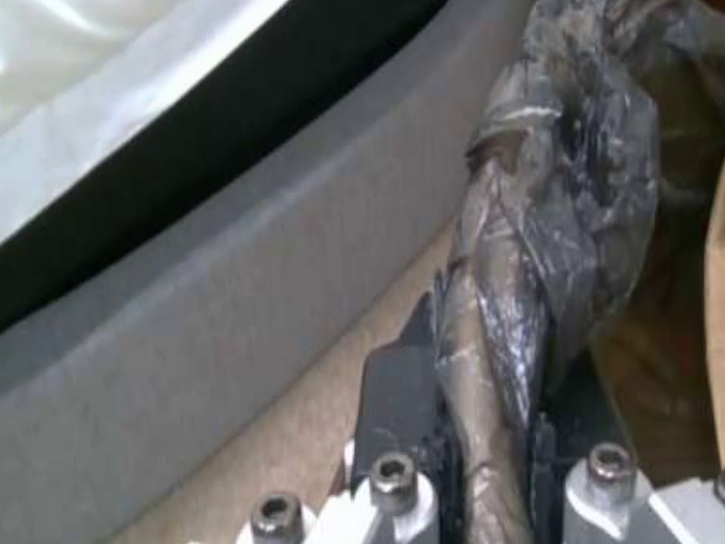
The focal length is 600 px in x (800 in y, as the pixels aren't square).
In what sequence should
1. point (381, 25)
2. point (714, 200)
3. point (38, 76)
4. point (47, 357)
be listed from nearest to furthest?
point (714, 200)
point (38, 76)
point (47, 357)
point (381, 25)

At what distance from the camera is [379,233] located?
0.652 metres

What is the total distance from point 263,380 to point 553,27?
50.8cm

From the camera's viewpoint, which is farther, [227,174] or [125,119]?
[227,174]

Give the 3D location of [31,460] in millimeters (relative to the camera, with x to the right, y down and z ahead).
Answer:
(-260, 112, 489)

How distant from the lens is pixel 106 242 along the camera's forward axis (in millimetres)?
491

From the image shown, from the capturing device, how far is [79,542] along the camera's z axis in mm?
560

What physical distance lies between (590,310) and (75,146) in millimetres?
365

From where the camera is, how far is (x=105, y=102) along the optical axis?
1.323 ft

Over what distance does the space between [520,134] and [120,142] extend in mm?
343

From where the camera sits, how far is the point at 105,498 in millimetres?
555

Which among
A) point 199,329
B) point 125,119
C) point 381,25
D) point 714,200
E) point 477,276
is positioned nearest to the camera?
point 477,276

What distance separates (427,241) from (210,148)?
306mm

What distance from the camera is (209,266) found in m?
0.516

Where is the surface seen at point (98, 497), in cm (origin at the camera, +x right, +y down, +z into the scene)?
(-23.5, 15.2, 54.9)

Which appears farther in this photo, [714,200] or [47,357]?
[47,357]

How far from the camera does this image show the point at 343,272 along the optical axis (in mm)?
636

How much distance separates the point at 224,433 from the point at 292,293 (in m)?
0.128

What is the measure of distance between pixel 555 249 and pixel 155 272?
0.432 metres

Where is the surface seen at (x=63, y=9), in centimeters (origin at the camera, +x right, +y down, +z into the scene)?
(-17.1, -11.2, 36.4)

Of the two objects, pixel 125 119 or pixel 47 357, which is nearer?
pixel 125 119

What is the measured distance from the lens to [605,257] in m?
0.129

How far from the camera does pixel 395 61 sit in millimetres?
624
